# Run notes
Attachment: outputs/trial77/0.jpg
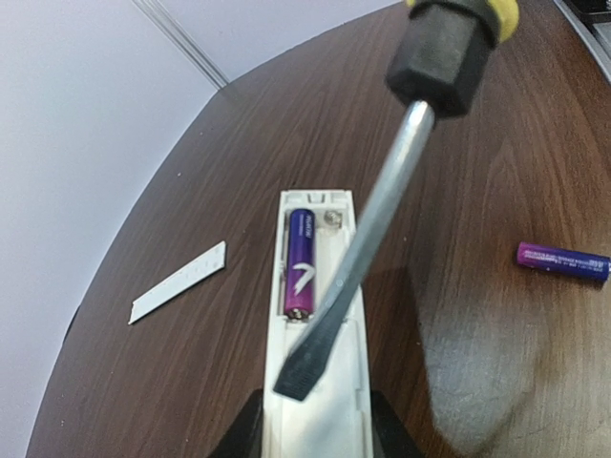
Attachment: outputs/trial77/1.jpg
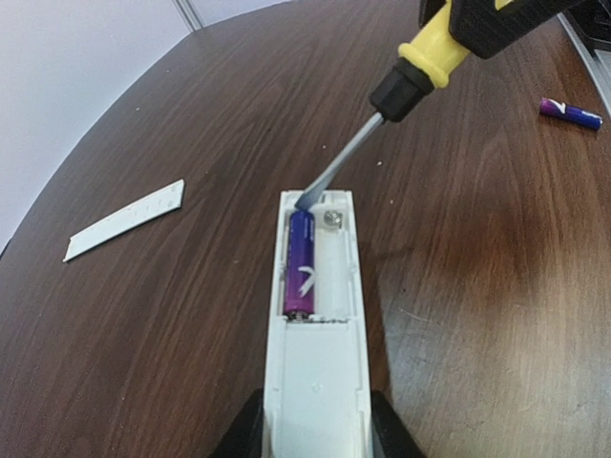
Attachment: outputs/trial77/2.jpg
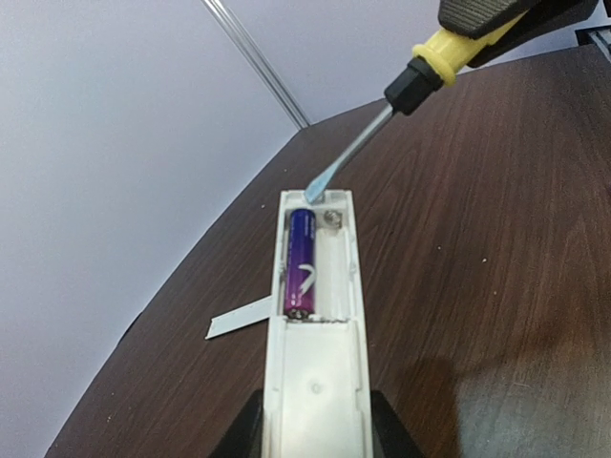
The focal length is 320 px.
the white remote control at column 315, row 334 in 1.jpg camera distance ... 4 in
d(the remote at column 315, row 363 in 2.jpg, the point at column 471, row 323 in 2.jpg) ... 5 in
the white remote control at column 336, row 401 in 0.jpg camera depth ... 3 in
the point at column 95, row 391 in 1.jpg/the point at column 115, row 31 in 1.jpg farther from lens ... The point at column 115, row 31 in 1.jpg
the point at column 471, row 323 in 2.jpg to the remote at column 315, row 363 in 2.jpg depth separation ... 4 in
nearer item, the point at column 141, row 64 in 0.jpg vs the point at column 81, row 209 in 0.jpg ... The point at column 81, row 209 in 0.jpg
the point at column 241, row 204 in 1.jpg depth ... 8 in
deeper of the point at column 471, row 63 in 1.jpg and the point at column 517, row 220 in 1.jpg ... The point at column 471, row 63 in 1.jpg
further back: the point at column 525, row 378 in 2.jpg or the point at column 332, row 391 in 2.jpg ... The point at column 525, row 378 in 2.jpg
